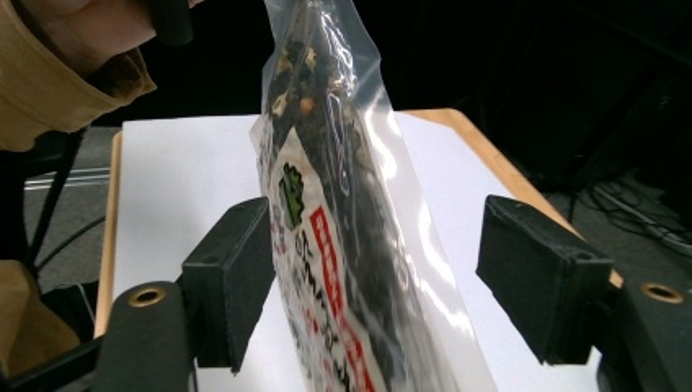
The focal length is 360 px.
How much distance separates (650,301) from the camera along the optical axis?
60 mm

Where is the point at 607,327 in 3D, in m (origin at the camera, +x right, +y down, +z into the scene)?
(0.049, 0.024, 0.066)

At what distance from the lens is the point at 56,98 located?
0.25 metres

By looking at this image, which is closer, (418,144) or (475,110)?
(418,144)

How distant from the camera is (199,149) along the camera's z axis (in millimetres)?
466

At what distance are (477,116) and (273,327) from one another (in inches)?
57.51

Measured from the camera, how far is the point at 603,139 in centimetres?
139.1

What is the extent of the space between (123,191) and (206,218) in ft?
0.33

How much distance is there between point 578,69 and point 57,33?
5.079 ft

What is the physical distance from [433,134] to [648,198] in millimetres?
1809

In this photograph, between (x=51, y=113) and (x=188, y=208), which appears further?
(x=188, y=208)

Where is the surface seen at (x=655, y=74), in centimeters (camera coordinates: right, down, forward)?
(104.4, -41.1, 118.9)

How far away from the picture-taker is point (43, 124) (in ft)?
0.87

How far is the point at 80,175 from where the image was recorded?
1228mm

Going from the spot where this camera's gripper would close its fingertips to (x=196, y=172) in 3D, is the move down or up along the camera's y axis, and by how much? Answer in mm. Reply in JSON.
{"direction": "up", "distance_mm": 36}

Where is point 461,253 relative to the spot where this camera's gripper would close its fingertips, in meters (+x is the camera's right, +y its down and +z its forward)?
(0.128, 0.062, 0.307)

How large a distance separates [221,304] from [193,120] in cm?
49.8

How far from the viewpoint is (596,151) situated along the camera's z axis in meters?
1.43

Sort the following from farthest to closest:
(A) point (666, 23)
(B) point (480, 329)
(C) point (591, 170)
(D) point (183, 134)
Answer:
(C) point (591, 170) → (A) point (666, 23) → (D) point (183, 134) → (B) point (480, 329)

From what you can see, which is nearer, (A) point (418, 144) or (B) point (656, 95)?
(A) point (418, 144)

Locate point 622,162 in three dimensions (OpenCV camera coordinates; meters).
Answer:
(1.316, -0.160, 1.672)

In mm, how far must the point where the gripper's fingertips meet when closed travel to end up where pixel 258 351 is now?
245

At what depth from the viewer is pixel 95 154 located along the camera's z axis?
1.30m

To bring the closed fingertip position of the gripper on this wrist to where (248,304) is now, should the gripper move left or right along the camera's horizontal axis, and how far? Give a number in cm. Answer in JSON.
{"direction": "left", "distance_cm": 3.0}

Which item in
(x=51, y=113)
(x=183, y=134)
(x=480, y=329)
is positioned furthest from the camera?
(x=183, y=134)

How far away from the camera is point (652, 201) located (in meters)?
1.75

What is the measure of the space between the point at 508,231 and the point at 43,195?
58.61 inches
